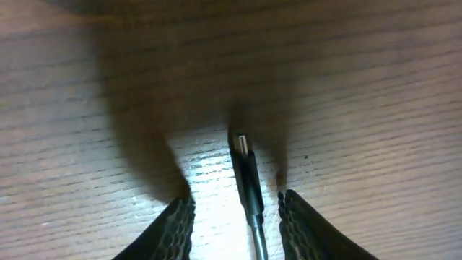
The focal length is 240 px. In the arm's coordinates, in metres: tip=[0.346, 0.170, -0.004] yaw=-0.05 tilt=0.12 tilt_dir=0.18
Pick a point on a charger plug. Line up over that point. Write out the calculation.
Charger plug: pixel (246, 173)
Spot straight below the gripper: (226, 204)
Offset right in the picture ~ 0.007 m
Offset up in the picture ~ 0.020 m
Picture right, in the arm's axes = (cos(yaw), sin(yaw)) = (cos(-0.05), sin(-0.05)) = (0.999, -0.050)
Picture up, in the arm's axes = (-sin(yaw), cos(yaw)) = (0.050, 0.999)
Move = offset right * picture right + offset up * picture up = 0.007 * (0.999, -0.050) + 0.020 * (0.050, 0.999) = (0.008, 0.020) m
New position = tip + move = (0.346, 0.170) + (0.008, 0.020) = (0.354, 0.190) m
Distance to move = sqrt(0.008**2 + 0.020**2) = 0.022 m
Lined up before the move (within 0.02 m)? 0.022 >= 0.02, so no
